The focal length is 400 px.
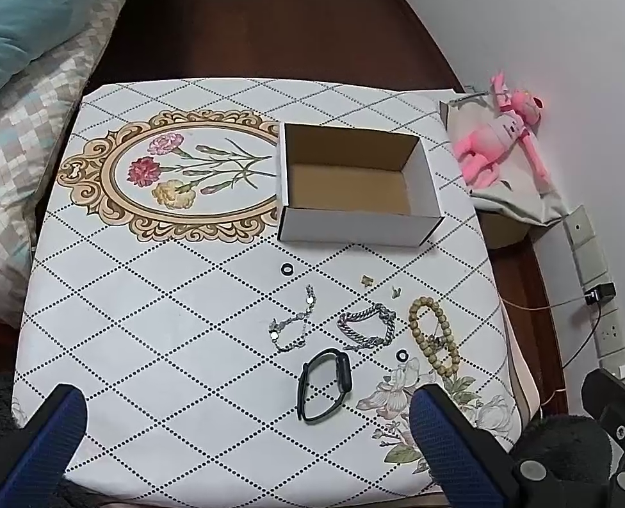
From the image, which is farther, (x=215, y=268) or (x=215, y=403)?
(x=215, y=268)

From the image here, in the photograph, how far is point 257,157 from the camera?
493 mm

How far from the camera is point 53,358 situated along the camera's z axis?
0.333m

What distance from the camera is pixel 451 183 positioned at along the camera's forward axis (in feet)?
1.752

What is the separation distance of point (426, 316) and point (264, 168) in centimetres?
26.6

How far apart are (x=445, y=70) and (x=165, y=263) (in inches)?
53.61

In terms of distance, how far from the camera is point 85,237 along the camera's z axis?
0.400 m

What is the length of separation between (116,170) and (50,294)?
18.1 centimetres

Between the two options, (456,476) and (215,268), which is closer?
(456,476)

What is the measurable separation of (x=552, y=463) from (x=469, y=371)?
15.4 cm

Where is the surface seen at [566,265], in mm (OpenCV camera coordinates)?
(656, 20, 854)

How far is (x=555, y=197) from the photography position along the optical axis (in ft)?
2.852

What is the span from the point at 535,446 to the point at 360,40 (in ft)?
4.901

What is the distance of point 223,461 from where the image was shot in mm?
329

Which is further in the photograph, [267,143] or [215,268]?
[267,143]

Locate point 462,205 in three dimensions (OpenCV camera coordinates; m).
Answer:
(0.210, -0.067, 0.520)

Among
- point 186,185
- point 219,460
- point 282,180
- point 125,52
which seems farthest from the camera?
point 125,52

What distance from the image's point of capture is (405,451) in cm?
36.5

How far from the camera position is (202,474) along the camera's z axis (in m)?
0.319

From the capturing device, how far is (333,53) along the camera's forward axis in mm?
1333

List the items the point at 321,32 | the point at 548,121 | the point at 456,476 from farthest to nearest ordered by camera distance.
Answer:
the point at 321,32
the point at 548,121
the point at 456,476

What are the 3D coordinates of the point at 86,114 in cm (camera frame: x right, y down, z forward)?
(-32.3, -21.2, 48.1)

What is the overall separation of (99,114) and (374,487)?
1.953 feet
